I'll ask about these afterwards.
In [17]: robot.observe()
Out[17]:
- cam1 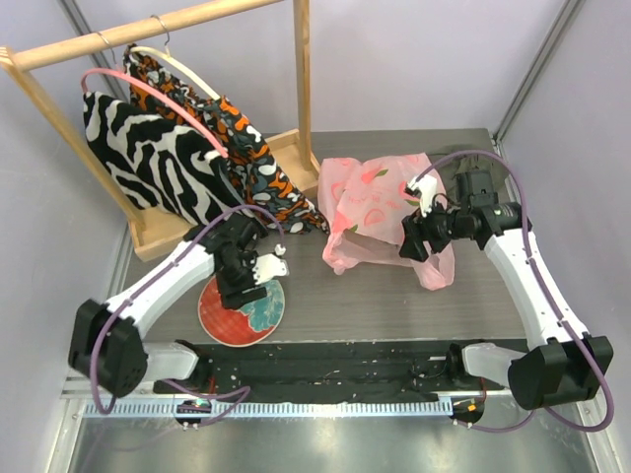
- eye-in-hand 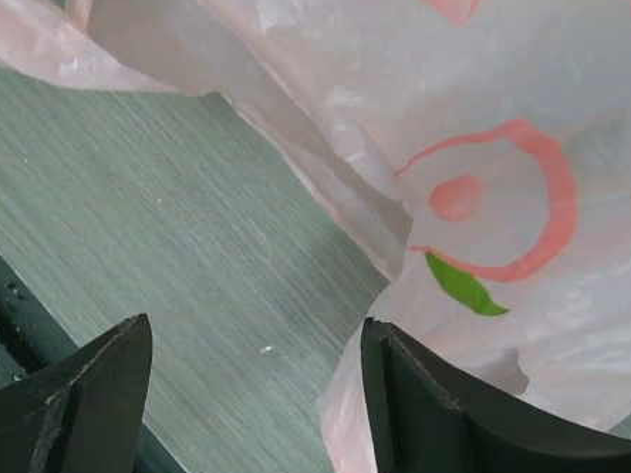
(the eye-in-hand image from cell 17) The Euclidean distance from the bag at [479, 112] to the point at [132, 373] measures 136mm.
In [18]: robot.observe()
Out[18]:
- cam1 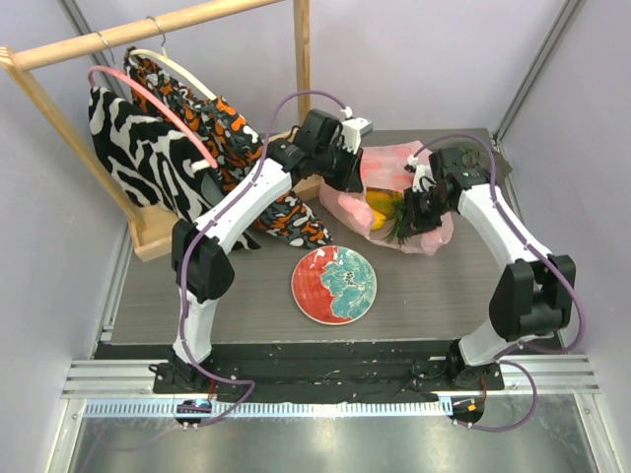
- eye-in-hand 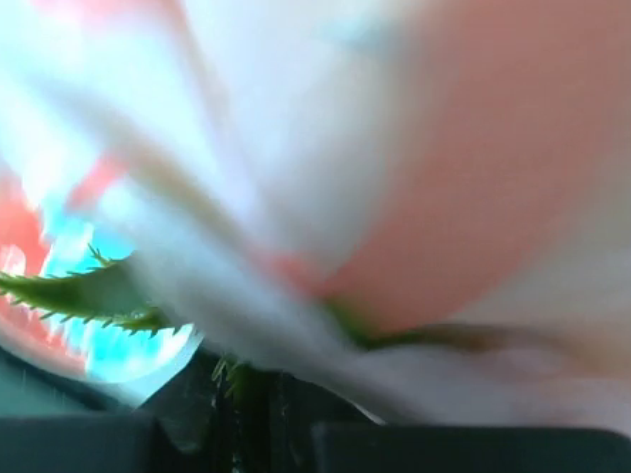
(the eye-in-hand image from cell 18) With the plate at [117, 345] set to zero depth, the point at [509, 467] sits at -294mm.
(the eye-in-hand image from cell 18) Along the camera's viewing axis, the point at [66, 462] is 31mm out.
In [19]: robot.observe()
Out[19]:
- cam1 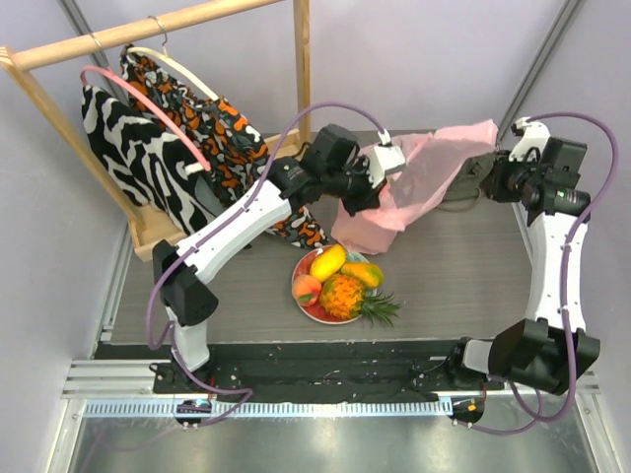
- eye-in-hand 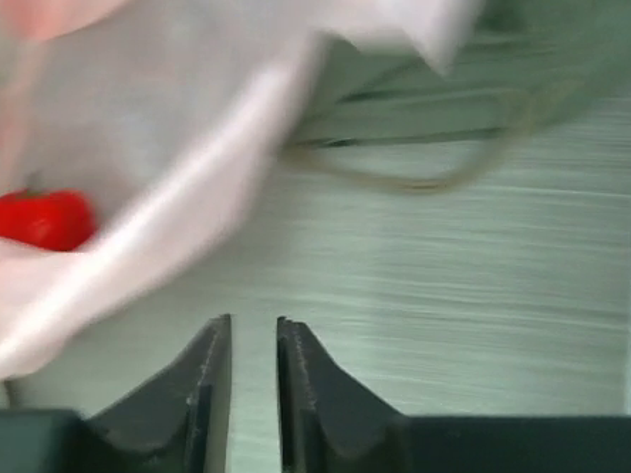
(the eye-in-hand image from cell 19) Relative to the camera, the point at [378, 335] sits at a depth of 395mm.
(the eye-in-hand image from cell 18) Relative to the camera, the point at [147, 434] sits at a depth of 39mm.
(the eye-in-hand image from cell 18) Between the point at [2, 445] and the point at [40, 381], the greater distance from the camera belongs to the point at [40, 381].
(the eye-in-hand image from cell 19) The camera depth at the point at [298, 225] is 412mm.
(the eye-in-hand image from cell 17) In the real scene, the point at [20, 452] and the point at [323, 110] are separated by 145mm, point to point.
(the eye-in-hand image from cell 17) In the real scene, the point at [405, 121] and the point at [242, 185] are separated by 153mm, point to point.
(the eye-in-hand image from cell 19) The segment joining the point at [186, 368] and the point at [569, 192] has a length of 363mm.
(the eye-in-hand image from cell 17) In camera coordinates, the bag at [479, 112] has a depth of 189mm.
